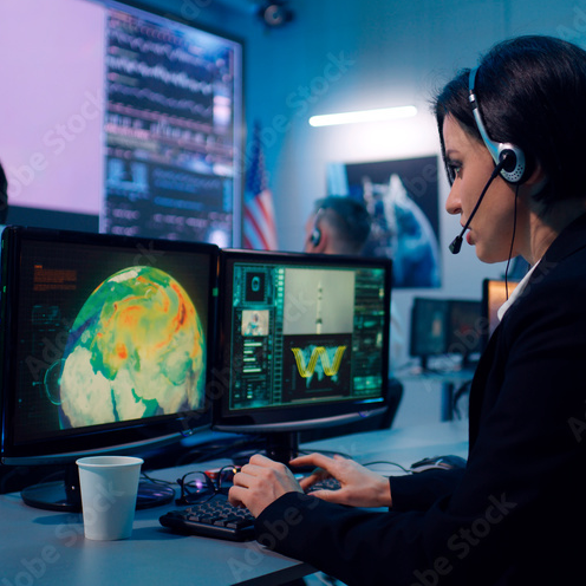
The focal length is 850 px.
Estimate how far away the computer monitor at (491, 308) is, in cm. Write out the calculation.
Edges: (517, 282), (488, 338)
Physical size ≈ 23.1 cm
Apparent size = √((517 - 488)² + (338 - 282)²) = 63 px
Depth = focal length × physical size / apparent size = 850 × 23.1 / 63 = 311.7 cm
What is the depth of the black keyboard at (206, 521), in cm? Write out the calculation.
Edges: (158, 519), (255, 533)
Physical size ≈ 15.4 cm
Apparent size = √((255 - 158)² + (533 - 519)²) = 98 px
Depth = focal length × physical size / apparent size = 850 × 15.4 / 98 = 133.6 cm
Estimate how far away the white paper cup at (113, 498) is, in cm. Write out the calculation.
Edges: (109, 455), (109, 540)
Physical size ≈ 12.9 cm
Apparent size = 540 - 455 = 85 px
Depth = focal length × physical size / apparent size = 850 × 12.9 / 85 = 129.0 cm
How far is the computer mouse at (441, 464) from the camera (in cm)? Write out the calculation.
Edges: (409, 467), (466, 461)
Physical size ≈ 12.5 cm
Apparent size = √((466 - 409)² + (467 - 461)²) = 57 px
Depth = focal length × physical size / apparent size = 850 × 12.5 / 57 = 186.4 cm
